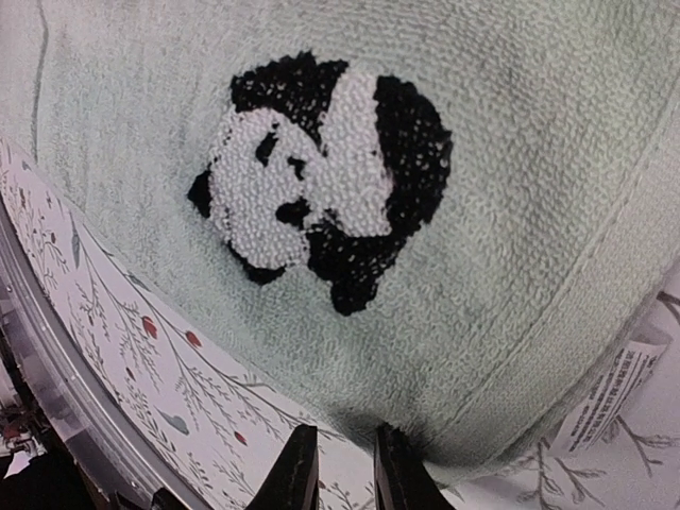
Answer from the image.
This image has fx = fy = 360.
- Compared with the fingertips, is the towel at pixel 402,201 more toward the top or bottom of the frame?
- Top
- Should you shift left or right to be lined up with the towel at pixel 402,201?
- Right
